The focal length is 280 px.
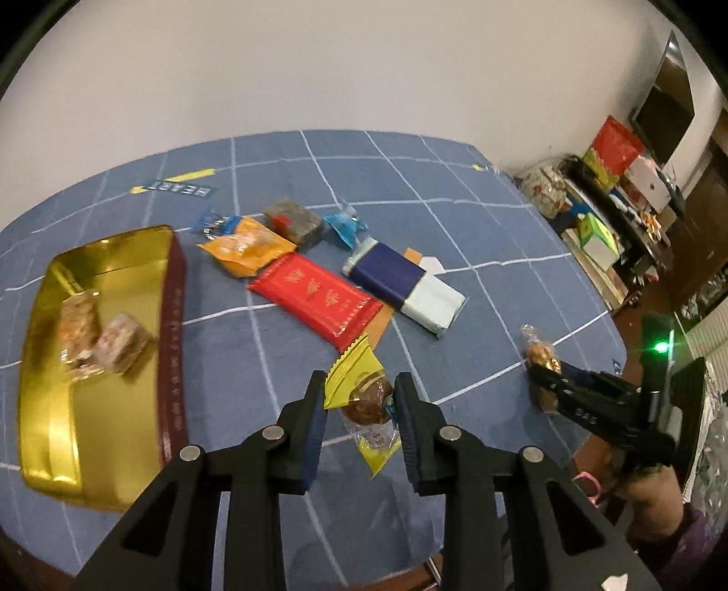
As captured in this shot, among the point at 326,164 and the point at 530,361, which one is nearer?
the point at 530,361

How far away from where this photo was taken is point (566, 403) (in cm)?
17.3

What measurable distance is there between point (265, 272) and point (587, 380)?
0.346 meters

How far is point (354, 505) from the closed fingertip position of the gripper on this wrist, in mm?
113

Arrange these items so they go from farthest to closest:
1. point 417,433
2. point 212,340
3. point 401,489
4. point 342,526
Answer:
point 212,340, point 401,489, point 342,526, point 417,433

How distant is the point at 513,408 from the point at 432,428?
205 millimetres

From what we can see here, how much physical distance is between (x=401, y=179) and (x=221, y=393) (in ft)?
1.239

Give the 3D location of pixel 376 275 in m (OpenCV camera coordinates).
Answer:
(0.012, -0.032, 0.263)

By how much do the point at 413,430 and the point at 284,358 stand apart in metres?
0.158

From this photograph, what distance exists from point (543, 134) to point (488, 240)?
1.981ft

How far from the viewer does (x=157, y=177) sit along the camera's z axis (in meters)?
0.308

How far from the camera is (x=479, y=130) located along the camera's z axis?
0.545 meters

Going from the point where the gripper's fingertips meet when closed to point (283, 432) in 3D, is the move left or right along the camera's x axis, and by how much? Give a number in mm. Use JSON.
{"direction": "left", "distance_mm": 24}

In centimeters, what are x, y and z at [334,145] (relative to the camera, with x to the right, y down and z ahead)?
(-4.8, -28.1, 42.2)

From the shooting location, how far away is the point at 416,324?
0.262 m

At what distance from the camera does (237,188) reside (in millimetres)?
319

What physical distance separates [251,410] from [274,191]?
0.268m

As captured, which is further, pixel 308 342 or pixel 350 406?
pixel 308 342

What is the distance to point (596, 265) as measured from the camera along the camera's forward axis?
0.495 m

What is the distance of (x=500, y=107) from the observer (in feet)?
1.614

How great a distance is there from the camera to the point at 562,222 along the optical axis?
621 mm

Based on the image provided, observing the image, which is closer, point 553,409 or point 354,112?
point 553,409

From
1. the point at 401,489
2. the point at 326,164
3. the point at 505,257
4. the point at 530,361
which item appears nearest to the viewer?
the point at 401,489

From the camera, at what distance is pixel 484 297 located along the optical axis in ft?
0.983

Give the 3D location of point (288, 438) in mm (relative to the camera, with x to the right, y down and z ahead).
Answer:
(-22, 39, 76)

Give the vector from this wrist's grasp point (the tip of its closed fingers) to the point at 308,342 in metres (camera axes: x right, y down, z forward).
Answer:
(-0.045, -0.007, 0.099)

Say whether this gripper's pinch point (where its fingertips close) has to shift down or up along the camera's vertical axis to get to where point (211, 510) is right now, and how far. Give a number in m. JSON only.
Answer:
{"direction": "down", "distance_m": 0.021}
